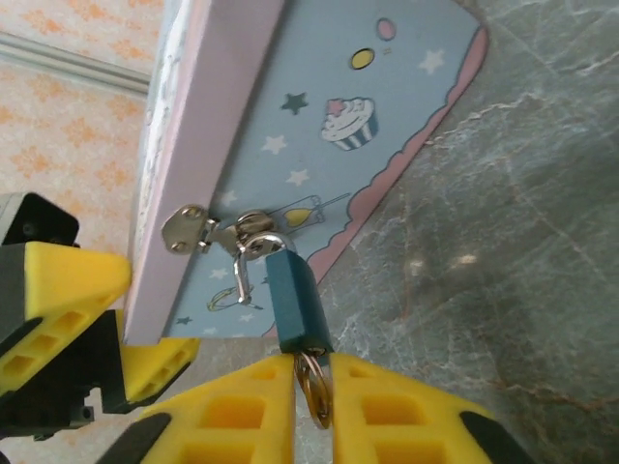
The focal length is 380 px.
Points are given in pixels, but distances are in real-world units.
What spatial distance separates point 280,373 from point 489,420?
0.04 meters

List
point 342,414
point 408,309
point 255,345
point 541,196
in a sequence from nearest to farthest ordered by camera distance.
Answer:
1. point 342,414
2. point 541,196
3. point 408,309
4. point 255,345

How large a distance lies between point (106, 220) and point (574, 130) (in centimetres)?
73.7

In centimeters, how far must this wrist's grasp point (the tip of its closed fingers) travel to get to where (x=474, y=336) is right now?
4.2

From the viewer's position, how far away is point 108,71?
2.309 feet

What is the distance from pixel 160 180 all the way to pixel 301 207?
0.147ft

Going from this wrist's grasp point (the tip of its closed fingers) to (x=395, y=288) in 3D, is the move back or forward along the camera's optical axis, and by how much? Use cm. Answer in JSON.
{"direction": "forward", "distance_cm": 3.2}

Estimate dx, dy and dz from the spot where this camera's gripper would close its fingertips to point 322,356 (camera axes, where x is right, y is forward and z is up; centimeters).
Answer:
(0.2, 0.2, 0.3)

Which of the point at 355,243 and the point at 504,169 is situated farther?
the point at 355,243

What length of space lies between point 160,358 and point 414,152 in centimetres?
18.0

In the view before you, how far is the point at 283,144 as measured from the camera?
0.11 m

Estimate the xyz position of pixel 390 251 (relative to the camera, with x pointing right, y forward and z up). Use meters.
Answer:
(0.026, 0.130, -0.008)

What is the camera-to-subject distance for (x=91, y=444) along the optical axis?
1.993 feet

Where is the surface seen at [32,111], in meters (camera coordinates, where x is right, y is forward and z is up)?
(-0.491, 0.654, 0.205)

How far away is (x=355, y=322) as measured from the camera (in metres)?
0.14

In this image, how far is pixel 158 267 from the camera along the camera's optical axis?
0.13m

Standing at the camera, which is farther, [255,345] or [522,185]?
[255,345]

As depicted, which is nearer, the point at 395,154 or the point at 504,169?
the point at 504,169

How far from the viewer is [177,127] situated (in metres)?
0.09

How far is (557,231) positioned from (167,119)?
10.0cm

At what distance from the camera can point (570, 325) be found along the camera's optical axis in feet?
0.25

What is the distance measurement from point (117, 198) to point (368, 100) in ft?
2.31

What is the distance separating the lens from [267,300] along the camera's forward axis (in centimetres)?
16.7

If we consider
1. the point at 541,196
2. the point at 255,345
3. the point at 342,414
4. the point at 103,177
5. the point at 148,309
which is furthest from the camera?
the point at 103,177

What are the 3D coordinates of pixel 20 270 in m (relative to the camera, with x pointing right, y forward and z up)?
(-0.113, 0.144, -0.016)

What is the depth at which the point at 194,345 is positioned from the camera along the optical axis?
22.2 cm

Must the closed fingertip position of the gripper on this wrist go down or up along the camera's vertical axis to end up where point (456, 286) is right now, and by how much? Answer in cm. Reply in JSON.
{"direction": "up", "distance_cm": 1.9}
